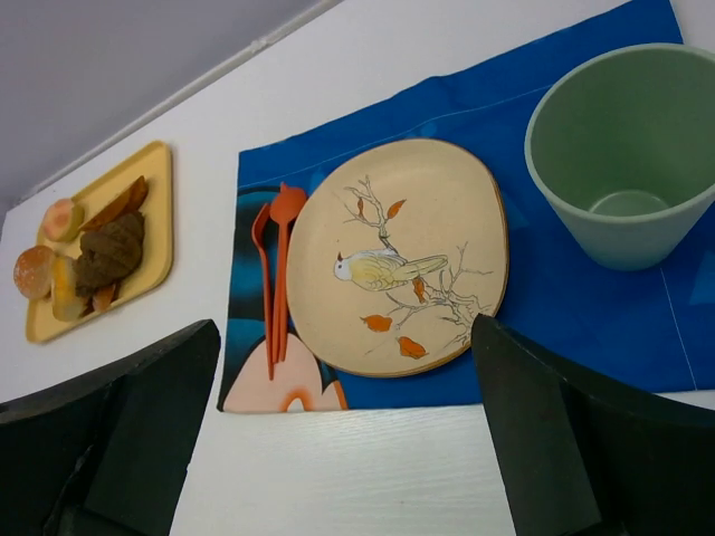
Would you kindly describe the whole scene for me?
A white tabletop holds a mostly blue cloth with a bird-decorated plate, orange-red utensils and a pale green cup on it. To the left, a yellow tray carries several small food-like items. Two dark gripper fingers reach in from the bottom of the view.

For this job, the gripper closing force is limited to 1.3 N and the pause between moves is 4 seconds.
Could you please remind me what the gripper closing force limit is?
The gripper closing force is limited to 1.3 N.

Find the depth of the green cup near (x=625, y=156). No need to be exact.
around 27 centimetres

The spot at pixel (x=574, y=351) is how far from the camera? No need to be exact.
around 29 centimetres

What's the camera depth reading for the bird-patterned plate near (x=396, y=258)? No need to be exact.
around 37 centimetres

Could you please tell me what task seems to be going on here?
Probably setting or clearing a table

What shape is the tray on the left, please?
Rectangular with rounded corners

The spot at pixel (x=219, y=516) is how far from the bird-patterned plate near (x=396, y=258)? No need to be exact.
around 28 centimetres

